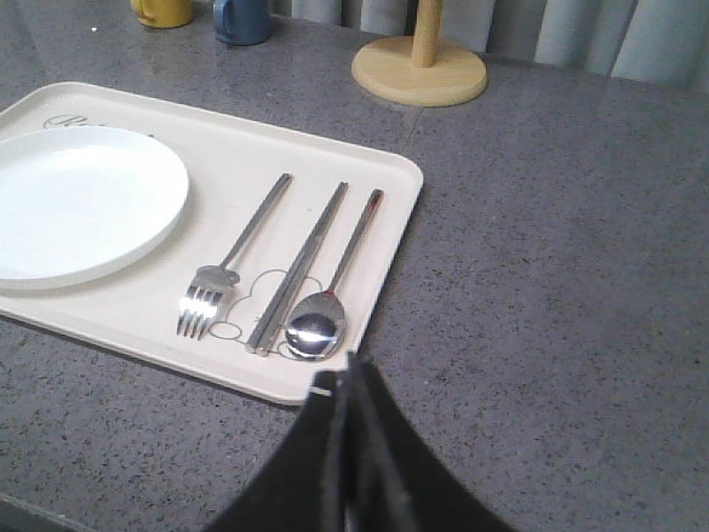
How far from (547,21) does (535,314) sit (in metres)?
0.430

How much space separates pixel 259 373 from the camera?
362 mm

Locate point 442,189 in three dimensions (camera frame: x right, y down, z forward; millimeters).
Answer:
(76, -66, 512)

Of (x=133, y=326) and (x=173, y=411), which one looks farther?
(x=133, y=326)

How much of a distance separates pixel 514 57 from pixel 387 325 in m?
0.473

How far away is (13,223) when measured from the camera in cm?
43.9

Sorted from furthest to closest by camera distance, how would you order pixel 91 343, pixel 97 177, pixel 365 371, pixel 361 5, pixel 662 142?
1. pixel 361 5
2. pixel 662 142
3. pixel 97 177
4. pixel 91 343
5. pixel 365 371

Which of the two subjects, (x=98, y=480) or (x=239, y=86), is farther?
(x=239, y=86)

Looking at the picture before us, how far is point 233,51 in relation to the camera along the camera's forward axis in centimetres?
67.9

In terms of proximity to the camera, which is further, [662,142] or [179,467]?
[662,142]

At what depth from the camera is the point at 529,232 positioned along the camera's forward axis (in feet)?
1.570

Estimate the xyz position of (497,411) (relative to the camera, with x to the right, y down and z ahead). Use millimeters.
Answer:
(84, 85, 356)

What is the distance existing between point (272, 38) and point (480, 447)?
0.557 m

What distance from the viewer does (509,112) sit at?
2.028ft

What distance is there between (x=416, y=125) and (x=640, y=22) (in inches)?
11.22

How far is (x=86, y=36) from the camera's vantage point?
2.230ft

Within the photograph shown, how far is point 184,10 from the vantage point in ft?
2.357

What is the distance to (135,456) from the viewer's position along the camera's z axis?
1.053 ft

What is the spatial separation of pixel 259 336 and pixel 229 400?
0.046 m

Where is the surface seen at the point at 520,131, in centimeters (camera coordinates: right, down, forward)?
(16.3, -13.3, 59.1)

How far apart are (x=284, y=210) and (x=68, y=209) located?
0.165 meters

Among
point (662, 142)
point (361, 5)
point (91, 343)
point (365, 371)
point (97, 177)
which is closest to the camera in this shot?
point (365, 371)

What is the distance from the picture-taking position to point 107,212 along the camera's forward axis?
1.489ft
